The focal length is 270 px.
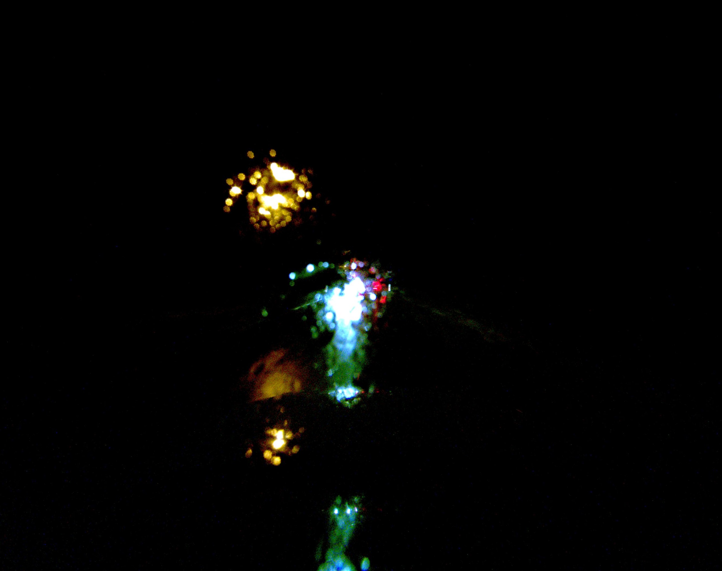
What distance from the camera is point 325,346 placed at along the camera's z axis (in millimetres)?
6823

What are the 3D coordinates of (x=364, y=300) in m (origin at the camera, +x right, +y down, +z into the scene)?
(-0.11, 1.50, 25.34)

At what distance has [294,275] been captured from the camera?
53103 mm

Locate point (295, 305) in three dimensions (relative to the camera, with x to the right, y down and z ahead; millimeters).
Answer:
(-4665, 1417, 17911)

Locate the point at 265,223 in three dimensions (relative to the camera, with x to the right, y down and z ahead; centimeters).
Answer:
(-580, -341, 1555)

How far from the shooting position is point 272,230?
52.6 m

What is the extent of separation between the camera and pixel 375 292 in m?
25.4

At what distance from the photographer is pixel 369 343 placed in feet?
22.8

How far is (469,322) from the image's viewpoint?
939 cm

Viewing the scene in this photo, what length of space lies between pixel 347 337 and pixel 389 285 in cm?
3311

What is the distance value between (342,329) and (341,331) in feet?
0.80

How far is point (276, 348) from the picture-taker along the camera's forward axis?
661 centimetres

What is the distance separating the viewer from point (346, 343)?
6.99 m

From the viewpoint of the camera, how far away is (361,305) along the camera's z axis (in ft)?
83.2

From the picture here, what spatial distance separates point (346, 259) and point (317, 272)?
3190 cm
